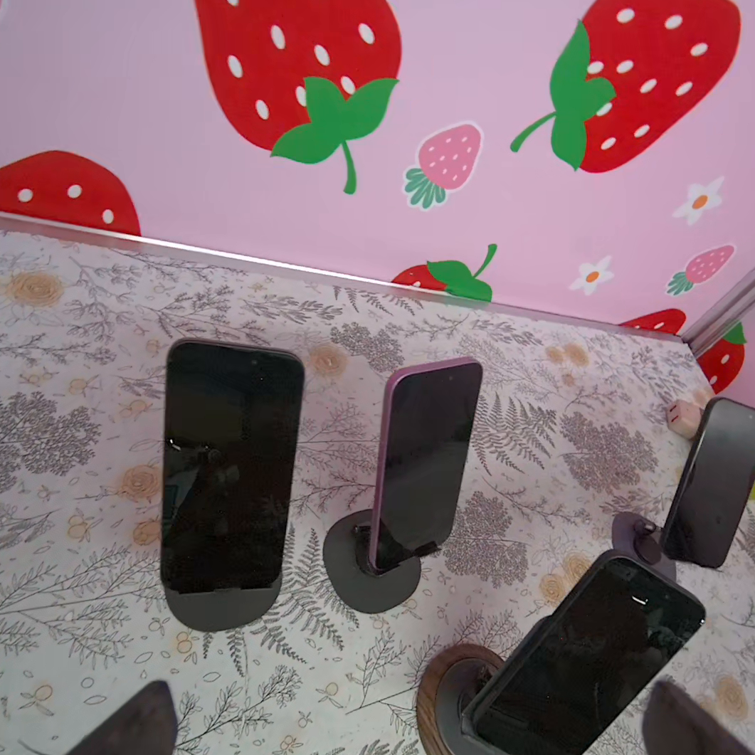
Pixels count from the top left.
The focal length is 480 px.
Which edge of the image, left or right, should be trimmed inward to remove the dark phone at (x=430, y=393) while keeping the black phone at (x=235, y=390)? Right
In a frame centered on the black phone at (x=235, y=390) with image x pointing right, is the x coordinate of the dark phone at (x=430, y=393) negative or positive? Positive
